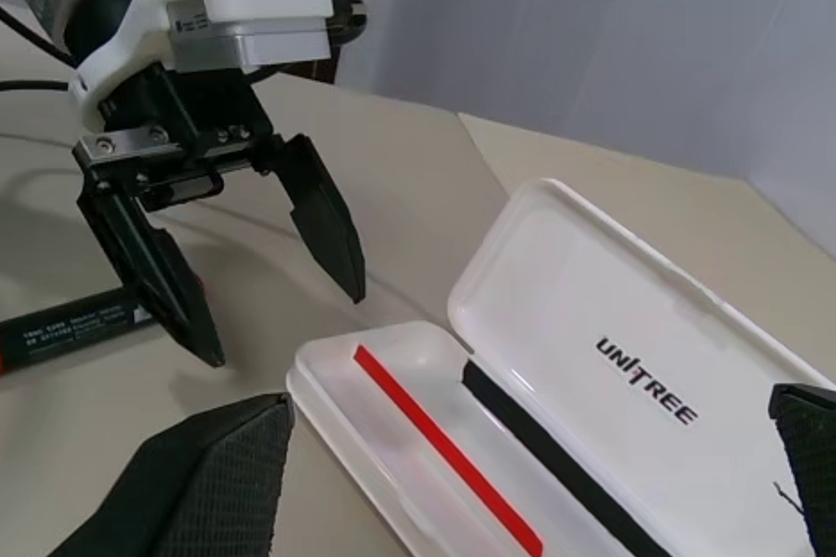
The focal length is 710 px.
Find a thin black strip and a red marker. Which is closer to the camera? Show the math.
Thin black strip: at (521, 423), depth: about 33.0 cm
Red marker: at (15, 342), depth: about 25.8 cm
Compare the depths: 25.8 < 33.0
Closer to the camera: red marker
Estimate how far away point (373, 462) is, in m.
0.271
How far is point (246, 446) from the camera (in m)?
0.084
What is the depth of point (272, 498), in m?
0.096
